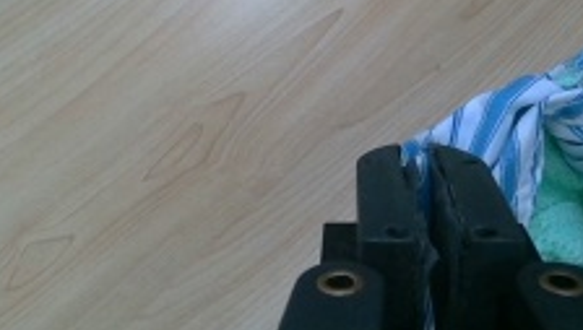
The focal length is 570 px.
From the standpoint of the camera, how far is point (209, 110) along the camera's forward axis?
0.904 feet

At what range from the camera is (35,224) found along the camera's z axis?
257 mm

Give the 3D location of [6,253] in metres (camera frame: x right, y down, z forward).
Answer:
(-0.119, 0.037, 0.253)

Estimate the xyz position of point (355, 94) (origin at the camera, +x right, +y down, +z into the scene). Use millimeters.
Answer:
(31, -34, 269)

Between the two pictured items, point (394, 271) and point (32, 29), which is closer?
point (394, 271)

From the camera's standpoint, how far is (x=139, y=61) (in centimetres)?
29.7

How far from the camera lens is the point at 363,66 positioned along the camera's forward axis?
0.277 m

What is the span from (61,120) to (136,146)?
0.140 ft

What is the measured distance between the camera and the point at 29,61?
30.7 centimetres

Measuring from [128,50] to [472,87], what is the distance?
6.89 inches

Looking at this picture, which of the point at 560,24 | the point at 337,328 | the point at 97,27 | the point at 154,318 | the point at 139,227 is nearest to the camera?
the point at 337,328

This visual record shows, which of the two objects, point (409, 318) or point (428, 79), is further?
point (428, 79)

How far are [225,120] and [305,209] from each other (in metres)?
0.061

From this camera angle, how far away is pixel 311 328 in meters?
0.062

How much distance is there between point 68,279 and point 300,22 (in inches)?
6.44

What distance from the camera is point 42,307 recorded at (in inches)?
9.36

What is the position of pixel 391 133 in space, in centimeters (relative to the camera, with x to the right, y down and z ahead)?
(4.6, -1.4, 25.5)

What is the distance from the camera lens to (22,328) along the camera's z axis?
0.235 metres

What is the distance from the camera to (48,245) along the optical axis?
0.826 feet

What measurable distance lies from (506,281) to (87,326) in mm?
199

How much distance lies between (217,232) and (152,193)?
36mm

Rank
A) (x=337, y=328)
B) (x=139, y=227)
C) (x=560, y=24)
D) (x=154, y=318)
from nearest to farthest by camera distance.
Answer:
1. (x=337, y=328)
2. (x=154, y=318)
3. (x=139, y=227)
4. (x=560, y=24)

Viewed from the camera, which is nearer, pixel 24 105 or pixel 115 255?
pixel 115 255
